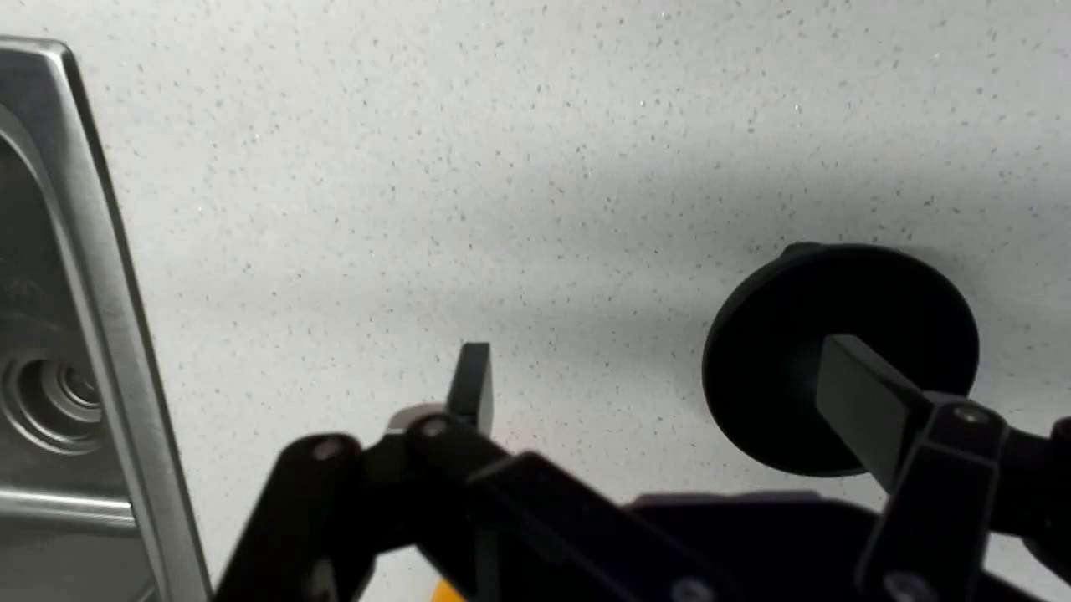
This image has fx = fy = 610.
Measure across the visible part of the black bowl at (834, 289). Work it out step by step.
Actual span: about 12.0 cm
Opposite edges: (725, 433), (941, 273)
Span in pixels = sqrt((941 - 725)^2 + (433 - 273)^2) = 269 px
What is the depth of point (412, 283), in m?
0.358
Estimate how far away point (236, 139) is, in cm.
33.6
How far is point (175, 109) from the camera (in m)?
0.334
